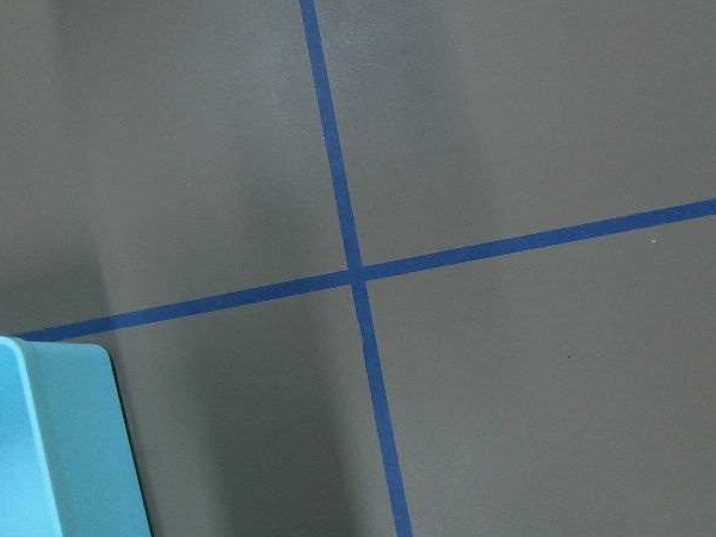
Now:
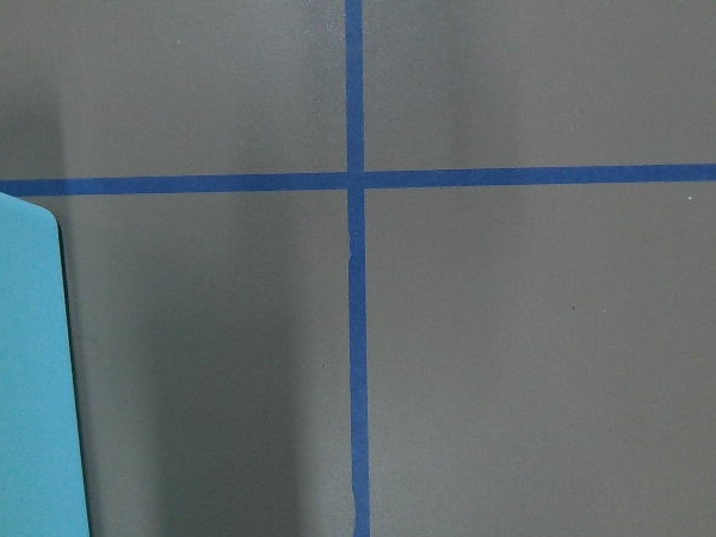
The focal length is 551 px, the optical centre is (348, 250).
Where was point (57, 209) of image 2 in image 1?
[107, 343]
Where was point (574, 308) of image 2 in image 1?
[570, 356]
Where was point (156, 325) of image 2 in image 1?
[205, 430]
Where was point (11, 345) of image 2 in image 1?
[88, 474]
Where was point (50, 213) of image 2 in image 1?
[102, 348]
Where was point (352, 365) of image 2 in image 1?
[381, 440]
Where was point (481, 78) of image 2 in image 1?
[449, 169]
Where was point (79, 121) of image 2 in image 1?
[115, 264]
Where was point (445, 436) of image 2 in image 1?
[476, 491]
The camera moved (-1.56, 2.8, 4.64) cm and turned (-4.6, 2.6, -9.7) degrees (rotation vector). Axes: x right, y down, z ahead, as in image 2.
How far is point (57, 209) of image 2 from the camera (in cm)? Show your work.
In image 1: (107, 343)
Lens distortion: small
Corrected for the turn = (107, 343) rotated by (4.6, -2.6, 9.7) degrees = (70, 255)
Shift in y = 255 − 209 = 46 px
Pixels from centre = 255 − 250 = 5 px
Depth = (focal length × move down − pixels from centre × move ahead) / shift = (551 × 2.8 − 5 × 4.64) / 46 = (1542.8 − 23.2) / 46 = 1519.6 / 46 = 33.0 cm
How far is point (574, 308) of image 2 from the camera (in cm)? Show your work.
In image 1: (570, 356)
Lens distortion: small
Corrected for the turn = (570, 356) rotated by (4.6, -2.6, 9.7) degrees = (522, 342)
Shift in x = 522 − 574 = -52 px
Pixels from centre = 522 − 348 = 174 px
Depth = (focal length × move right − pixels from centre × move ahead) / shift = (551 × (-1.56) − 174 × 4.64) / (-52) = (-859.56 − 807.36) / (-52) = -1666.92 / (-52) = 32.1 cm
